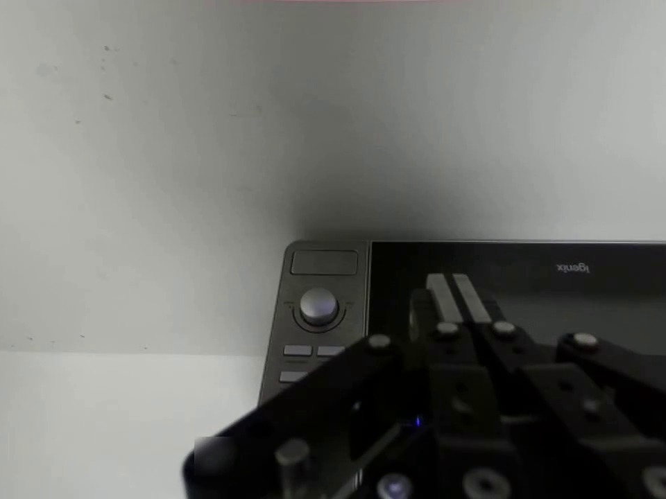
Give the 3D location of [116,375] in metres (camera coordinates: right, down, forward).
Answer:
(-0.317, 0.185, 0.715)

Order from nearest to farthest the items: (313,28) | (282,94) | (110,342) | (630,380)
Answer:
(630,380) < (313,28) < (282,94) < (110,342)

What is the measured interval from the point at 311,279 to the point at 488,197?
16.6 centimetres

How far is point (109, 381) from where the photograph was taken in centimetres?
71.1

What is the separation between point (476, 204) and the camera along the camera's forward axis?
0.402 meters

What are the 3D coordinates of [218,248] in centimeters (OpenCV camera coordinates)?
(-11.5, -0.1, 48.5)

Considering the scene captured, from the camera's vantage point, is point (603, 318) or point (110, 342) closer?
point (603, 318)

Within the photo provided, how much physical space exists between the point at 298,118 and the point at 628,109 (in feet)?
0.751

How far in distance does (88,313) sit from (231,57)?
1.477 feet

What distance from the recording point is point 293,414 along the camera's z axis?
0.096 meters

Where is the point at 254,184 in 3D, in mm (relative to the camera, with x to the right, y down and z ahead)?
(-66, -56, 406)

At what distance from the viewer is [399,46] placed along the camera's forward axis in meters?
0.295

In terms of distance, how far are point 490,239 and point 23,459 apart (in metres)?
0.676

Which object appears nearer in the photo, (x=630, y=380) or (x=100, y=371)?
(x=630, y=380)

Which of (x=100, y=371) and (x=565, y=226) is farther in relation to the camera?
(x=100, y=371)

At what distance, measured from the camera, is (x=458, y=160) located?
0.364 metres

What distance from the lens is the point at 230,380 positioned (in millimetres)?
691

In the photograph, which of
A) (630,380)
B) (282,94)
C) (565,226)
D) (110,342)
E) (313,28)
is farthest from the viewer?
(110,342)

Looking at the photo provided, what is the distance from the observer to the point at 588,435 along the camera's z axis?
8.1 cm

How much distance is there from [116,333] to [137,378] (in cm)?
8.5

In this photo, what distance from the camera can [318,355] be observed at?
374 mm

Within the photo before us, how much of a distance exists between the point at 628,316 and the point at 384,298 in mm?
196

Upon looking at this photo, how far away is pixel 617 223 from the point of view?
405 millimetres
